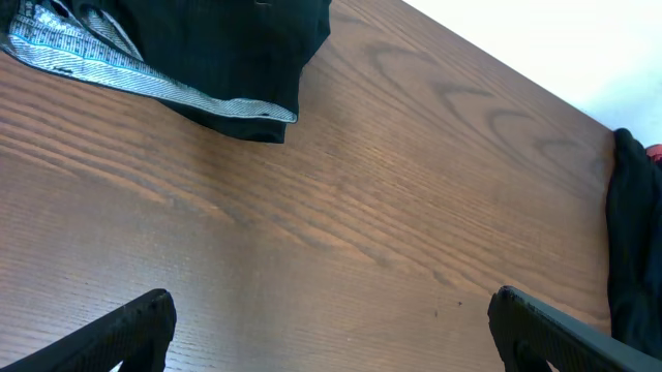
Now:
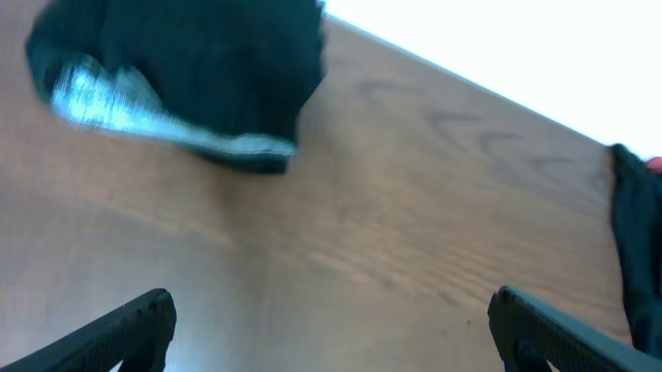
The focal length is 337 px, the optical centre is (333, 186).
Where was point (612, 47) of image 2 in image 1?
[642, 23]
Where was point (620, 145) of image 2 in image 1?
[623, 130]
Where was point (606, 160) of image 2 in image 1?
[608, 145]
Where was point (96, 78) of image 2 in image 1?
[65, 15]
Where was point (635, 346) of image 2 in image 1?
[614, 330]
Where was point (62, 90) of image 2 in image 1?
[22, 27]
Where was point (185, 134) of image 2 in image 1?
[171, 91]
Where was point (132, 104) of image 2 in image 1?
[109, 52]
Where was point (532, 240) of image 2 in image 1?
[528, 223]
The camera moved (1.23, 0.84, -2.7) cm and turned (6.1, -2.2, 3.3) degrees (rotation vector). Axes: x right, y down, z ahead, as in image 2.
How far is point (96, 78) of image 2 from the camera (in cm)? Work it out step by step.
Match in image 1: (65, 15)
Lens distortion: small
Without the rotation = (65, 15) rotated by (-6.1, 2.2, -3.3) degrees = (89, 76)
Parallax in x = 89 - 96 = -7 px, too small to triangulate
Estimated depth ≈ 28.4 cm
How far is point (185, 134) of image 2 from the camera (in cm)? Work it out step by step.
Match in image 1: (171, 91)
Lens distortion: small
Without the rotation = (171, 91) rotated by (-6.1, 2.2, -3.3) degrees = (186, 139)
Parallax in y = 139 - 134 = 5 px, too small to triangulate
Estimated depth ≈ 31.2 cm
